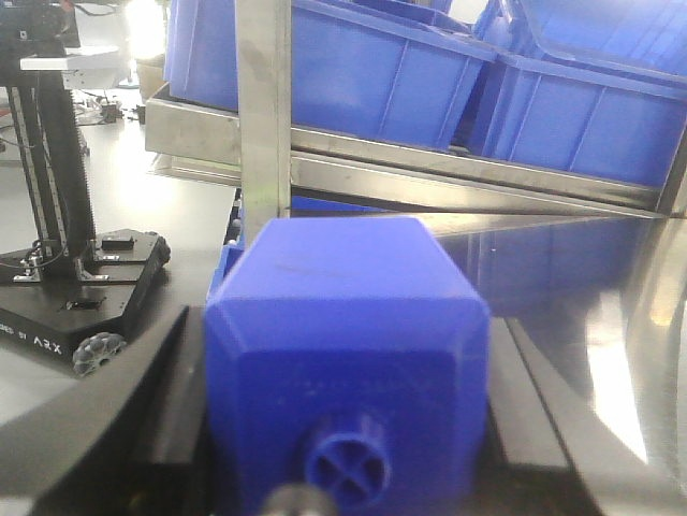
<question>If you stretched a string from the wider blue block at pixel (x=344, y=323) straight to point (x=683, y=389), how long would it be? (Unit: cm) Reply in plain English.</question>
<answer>Point (x=683, y=389) lies at a distance from the wider blue block at pixel (x=344, y=323) of about 47.0 cm.</answer>
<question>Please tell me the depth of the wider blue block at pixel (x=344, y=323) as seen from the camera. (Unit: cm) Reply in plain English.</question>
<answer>Judging by eye, the wider blue block at pixel (x=344, y=323) is 7.5 cm from the camera.</answer>
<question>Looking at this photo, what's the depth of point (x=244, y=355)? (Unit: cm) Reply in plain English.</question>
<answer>Point (x=244, y=355) appears at a camera distance of 7.3 cm.</answer>
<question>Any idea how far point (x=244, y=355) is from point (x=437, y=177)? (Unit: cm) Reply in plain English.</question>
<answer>The distance from point (x=244, y=355) to point (x=437, y=177) is 69.4 cm.</answer>
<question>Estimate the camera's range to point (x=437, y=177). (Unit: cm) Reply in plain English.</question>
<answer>Point (x=437, y=177) sits 74.1 cm from the camera.</answer>
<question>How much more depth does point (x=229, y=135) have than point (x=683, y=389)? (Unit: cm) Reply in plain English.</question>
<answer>Along the optical axis, point (x=229, y=135) is offset behind point (x=683, y=389) by 26.0 cm.</answer>
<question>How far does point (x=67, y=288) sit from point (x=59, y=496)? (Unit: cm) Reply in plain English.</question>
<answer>The 3D distance between point (x=59, y=496) and point (x=67, y=288) comes to 169.1 cm.</answer>
